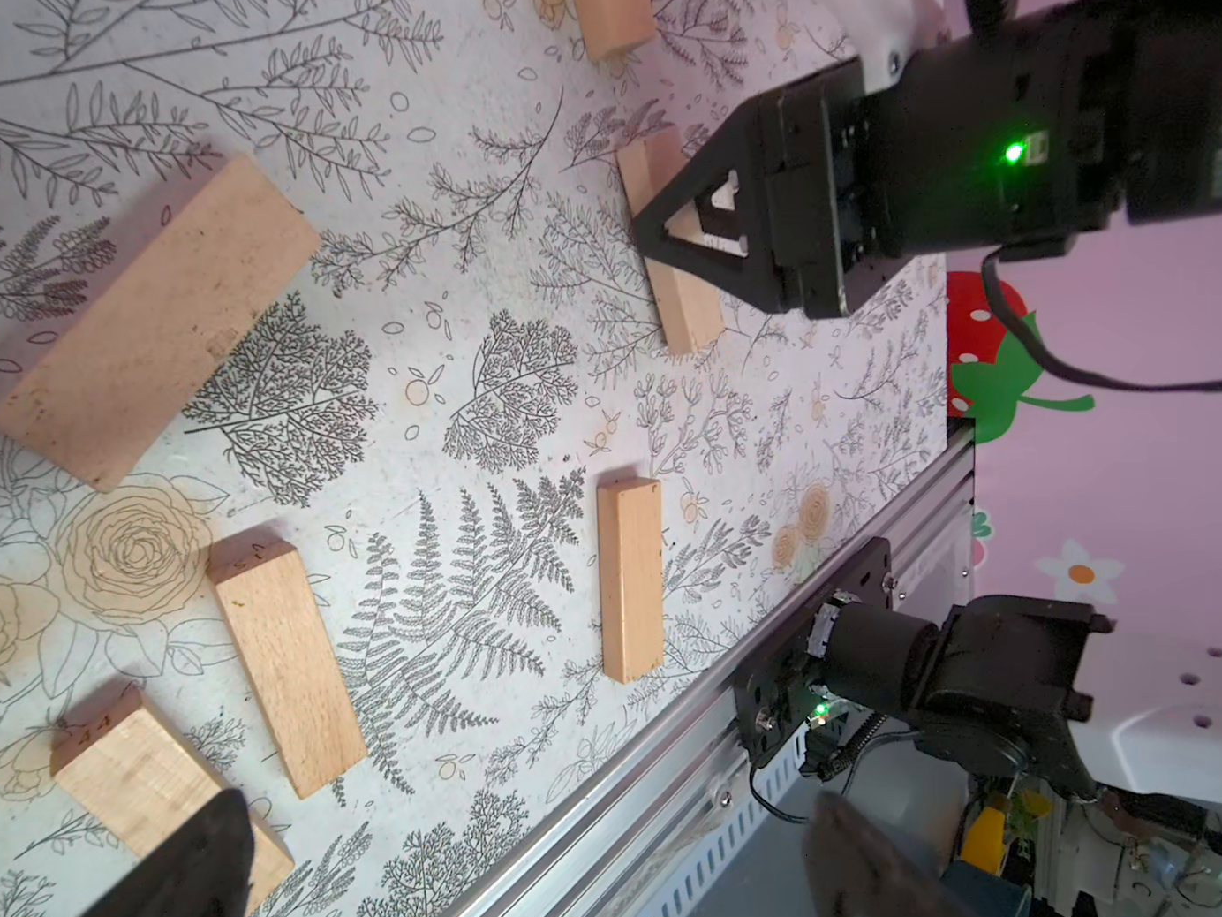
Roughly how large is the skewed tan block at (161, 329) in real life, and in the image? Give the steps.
Physical size ~ 8.7 cm
Edges: (47, 457), (282, 196)
Size in pixels = sqrt((282 - 47)**2 + (457 - 196)**2) = 351 px
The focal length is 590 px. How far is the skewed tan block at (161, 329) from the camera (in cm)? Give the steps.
Distance = focal length * physical size / size in pixels = 590 * 8.7 / 351 = 14.6 cm
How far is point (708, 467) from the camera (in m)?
0.325
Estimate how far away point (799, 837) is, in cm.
43.8
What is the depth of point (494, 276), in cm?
22.8
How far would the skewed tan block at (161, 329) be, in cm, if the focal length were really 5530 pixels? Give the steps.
Distance = focal length * physical size / size in pixels = 5530 * 8.7 / 351 = 137.1 cm
